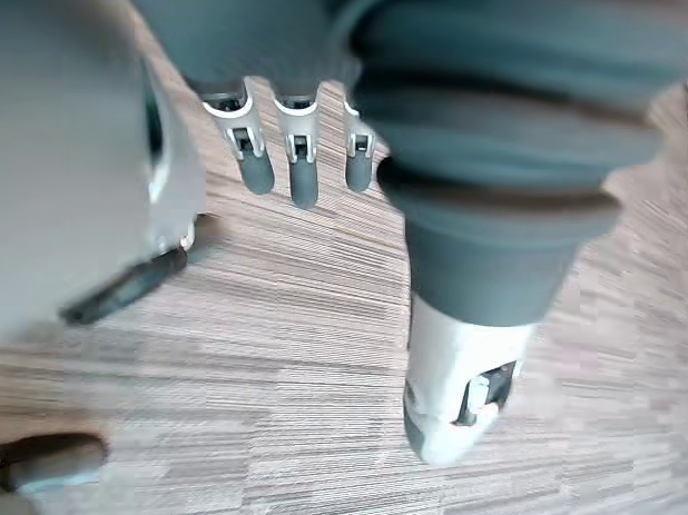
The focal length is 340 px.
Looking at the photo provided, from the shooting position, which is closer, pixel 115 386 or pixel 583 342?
pixel 115 386

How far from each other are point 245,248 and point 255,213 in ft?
0.232

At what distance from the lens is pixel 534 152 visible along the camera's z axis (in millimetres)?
46

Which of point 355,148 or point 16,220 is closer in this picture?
point 16,220

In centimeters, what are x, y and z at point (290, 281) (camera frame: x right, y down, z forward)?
(-10.3, 4.6, 64.2)

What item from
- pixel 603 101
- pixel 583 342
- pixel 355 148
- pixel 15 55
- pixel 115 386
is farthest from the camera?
pixel 583 342

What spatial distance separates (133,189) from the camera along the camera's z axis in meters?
0.148

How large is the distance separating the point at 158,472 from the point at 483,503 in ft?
2.393

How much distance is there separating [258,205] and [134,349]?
309 millimetres

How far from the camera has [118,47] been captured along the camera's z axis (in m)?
0.120

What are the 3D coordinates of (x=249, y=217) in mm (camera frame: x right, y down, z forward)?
(-173, -74, 626)

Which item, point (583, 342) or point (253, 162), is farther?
point (583, 342)

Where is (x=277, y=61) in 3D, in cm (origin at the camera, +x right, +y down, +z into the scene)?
(-1.3, -3.7, 6.5)

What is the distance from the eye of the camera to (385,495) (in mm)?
672

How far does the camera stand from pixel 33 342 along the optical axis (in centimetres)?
46.3

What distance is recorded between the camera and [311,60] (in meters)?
0.063

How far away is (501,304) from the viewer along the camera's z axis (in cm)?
6.5

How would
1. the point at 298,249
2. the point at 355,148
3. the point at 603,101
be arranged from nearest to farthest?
1. the point at 603,101
2. the point at 355,148
3. the point at 298,249

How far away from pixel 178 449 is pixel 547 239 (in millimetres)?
624

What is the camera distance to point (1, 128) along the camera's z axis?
0.089 meters

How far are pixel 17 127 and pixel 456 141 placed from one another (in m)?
0.113

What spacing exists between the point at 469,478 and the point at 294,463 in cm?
45.7

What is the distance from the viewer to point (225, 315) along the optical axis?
0.579 metres
